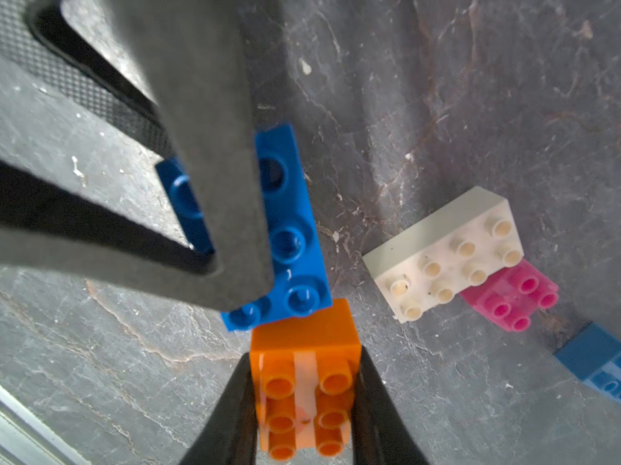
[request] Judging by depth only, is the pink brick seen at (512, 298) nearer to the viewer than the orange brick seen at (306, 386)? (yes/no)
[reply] no
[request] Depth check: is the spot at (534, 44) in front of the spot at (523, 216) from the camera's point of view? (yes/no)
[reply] yes
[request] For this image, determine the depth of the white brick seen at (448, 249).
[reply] approximately 12.2 cm
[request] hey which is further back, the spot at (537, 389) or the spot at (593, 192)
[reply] the spot at (537, 389)
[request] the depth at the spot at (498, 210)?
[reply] approximately 11.5 cm
